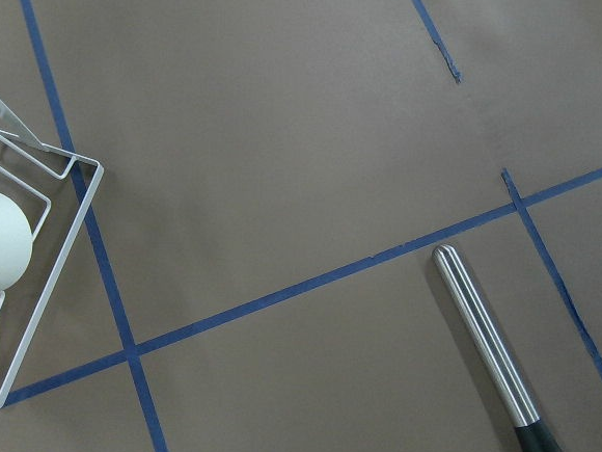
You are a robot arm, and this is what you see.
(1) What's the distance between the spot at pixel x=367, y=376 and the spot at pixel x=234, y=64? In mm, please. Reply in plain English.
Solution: The distance separating the spot at pixel x=367, y=376 and the spot at pixel x=234, y=64 is roughly 337 millimetres.
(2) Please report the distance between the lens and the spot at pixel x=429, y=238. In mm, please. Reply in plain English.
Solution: The image puts the spot at pixel x=429, y=238 at a depth of 474 millimetres.
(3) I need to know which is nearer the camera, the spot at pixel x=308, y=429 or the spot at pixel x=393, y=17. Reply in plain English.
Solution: From the camera's viewpoint, the closer of the spot at pixel x=308, y=429 and the spot at pixel x=393, y=17 is the spot at pixel x=308, y=429.
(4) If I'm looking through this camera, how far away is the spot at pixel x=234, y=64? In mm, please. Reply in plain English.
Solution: The distance from the camera to the spot at pixel x=234, y=64 is 505 millimetres.
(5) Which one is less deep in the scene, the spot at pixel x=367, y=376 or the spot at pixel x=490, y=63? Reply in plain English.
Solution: Between the spot at pixel x=367, y=376 and the spot at pixel x=490, y=63, the lens is nearest to the spot at pixel x=367, y=376.
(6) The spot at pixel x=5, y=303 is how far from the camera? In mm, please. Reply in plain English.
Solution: The camera's distance to the spot at pixel x=5, y=303 comes out to 420 millimetres.
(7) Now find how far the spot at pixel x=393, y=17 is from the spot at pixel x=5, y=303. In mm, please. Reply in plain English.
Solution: The vector from the spot at pixel x=5, y=303 to the spot at pixel x=393, y=17 has a length of 483 millimetres.
